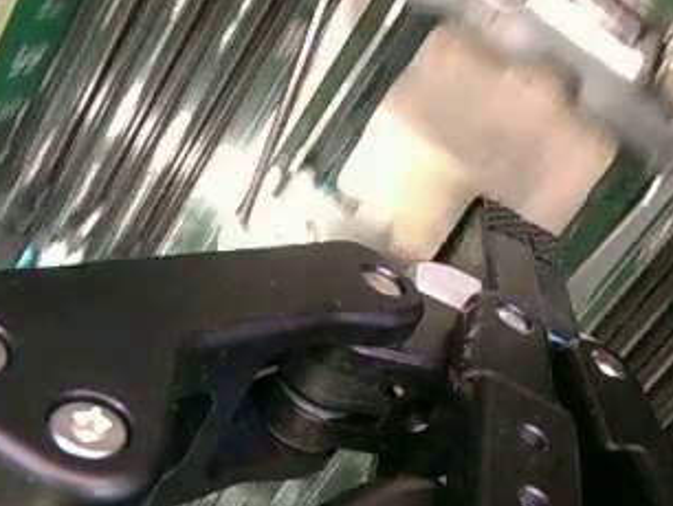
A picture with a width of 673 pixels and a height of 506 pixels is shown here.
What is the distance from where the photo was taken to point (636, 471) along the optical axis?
9.7 centimetres

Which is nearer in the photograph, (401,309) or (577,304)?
(401,309)

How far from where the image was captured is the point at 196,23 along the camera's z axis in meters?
0.169

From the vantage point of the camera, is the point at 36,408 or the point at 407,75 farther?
the point at 407,75

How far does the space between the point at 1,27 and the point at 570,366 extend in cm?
10.1

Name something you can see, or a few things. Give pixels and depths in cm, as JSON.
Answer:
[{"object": "cpu", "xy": [469, 148], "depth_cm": 16.7}]

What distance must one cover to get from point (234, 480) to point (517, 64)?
0.308ft

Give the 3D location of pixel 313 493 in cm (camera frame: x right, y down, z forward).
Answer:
(-0.5, 5.9, 21.4)

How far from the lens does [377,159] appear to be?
170 mm

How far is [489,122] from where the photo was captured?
0.165 m

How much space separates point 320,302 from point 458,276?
0.135ft

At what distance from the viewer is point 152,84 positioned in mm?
174

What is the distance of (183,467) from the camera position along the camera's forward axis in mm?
100

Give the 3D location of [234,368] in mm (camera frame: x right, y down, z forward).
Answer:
(-11, 13, 99)

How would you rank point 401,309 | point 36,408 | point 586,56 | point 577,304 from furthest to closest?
point 577,304, point 586,56, point 401,309, point 36,408

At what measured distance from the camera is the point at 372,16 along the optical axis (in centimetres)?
16.6

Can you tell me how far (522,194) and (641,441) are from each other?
0.237 feet

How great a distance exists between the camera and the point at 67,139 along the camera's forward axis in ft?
0.588
